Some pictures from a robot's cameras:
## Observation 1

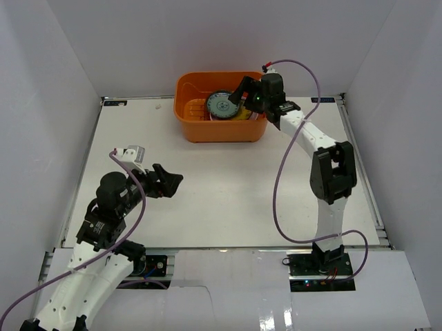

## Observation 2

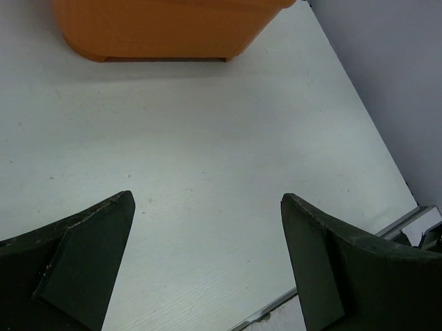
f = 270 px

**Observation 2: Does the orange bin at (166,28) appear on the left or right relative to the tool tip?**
Left.

